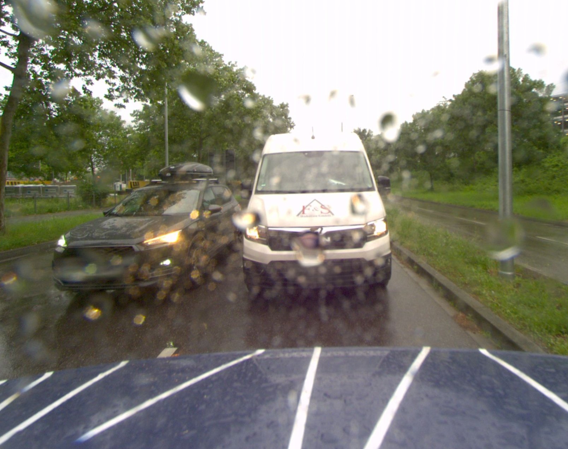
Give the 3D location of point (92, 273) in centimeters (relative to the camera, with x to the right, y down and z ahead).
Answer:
(-233, 58, 437)

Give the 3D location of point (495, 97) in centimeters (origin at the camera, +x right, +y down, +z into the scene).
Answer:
(1425, -847, 1941)

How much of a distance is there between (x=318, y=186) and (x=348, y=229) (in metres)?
2.34

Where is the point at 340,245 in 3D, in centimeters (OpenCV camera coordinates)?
(68, 24, 377)

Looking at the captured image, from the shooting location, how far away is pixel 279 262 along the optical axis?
12.6ft

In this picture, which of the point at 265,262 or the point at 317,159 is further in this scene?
the point at 317,159

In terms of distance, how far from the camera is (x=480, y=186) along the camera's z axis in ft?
101

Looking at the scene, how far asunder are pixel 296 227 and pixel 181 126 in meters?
21.3

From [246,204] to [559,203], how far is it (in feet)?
66.3

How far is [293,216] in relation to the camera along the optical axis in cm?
417

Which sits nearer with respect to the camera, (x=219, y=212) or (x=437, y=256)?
(x=437, y=256)

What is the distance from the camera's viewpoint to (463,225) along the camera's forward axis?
483 inches

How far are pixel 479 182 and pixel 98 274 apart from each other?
39974mm

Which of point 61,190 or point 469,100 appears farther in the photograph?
point 61,190

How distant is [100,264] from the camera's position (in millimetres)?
4338

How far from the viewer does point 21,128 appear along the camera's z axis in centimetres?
1350

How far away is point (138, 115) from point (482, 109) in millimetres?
24154

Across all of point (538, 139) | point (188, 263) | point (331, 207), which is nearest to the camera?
point (331, 207)

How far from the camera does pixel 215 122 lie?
72.4 feet

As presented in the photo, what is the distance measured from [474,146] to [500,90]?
2228cm

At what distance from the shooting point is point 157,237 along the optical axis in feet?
15.6

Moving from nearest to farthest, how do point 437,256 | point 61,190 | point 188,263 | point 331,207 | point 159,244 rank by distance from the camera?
point 331,207 < point 159,244 < point 188,263 < point 437,256 < point 61,190

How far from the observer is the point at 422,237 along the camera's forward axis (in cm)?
733
